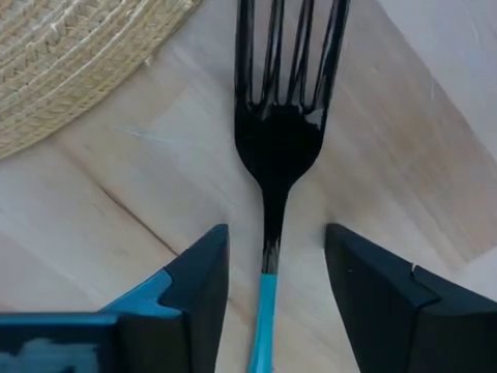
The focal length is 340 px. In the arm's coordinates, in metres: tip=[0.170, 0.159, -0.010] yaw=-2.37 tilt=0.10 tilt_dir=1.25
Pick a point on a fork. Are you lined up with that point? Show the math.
Fork: at (275, 135)
Where the gripper would land: (285, 240)
Gap right in the picture ≈ -0.004 m
Gap up in the picture ≈ 0.035 m
Picture right, in the arm's axes = (cos(yaw), sin(yaw)) = (cos(-2.37), sin(-2.37)) = (-0.717, -0.697)
Picture up, in the arm's axes = (-sin(yaw), cos(yaw)) = (0.697, -0.717)
Move = gap right × picture right + gap up × picture up = -0.004 × (-0.717, -0.697) + 0.035 × (0.697, -0.717) = (0.027, -0.022) m
Target = tip + move = (0.170, 0.159) + (0.027, -0.022) = (0.197, 0.137) m
Distance to move = √(0.027² + (-0.022)²) = 0.035 m
Lined up (within 0.02 m)? 0.035 ≥ 0.02, so no
